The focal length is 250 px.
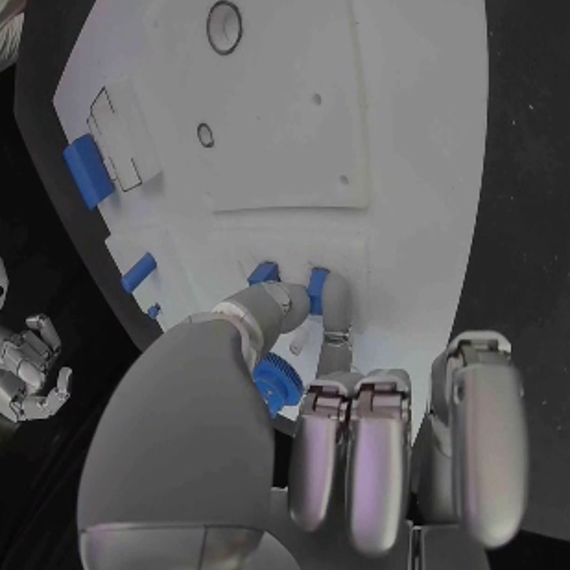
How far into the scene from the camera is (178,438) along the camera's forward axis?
5.0 centimetres

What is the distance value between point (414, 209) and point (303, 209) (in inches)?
2.29

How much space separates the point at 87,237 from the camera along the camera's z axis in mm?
368

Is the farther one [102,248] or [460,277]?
[102,248]

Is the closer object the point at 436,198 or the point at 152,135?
the point at 436,198

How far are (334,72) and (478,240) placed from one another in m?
0.087

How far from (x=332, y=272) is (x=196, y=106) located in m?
0.109

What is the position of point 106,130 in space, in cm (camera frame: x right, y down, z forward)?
(-13.8, -10.6, 16.2)

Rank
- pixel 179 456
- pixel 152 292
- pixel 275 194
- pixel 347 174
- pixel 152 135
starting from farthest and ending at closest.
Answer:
1. pixel 152 292
2. pixel 152 135
3. pixel 275 194
4. pixel 347 174
5. pixel 179 456

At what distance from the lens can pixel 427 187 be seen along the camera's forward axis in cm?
10.1

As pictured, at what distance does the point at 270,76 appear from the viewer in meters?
0.105

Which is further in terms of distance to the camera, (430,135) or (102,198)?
(102,198)

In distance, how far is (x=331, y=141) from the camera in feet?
0.354

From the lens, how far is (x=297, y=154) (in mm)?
118

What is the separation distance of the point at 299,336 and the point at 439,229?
11.4cm

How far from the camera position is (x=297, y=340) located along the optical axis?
0.185m

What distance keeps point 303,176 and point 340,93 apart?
1.45 inches

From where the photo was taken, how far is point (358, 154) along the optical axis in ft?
0.345

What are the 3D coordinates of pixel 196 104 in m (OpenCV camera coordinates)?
(-0.049, -0.085, 0.130)

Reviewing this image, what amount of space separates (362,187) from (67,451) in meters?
1.487

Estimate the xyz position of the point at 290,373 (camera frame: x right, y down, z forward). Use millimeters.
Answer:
(5, 66, 229)

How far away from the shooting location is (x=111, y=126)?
156mm

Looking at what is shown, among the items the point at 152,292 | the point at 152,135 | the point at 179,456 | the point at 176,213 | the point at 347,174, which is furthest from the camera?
the point at 152,292
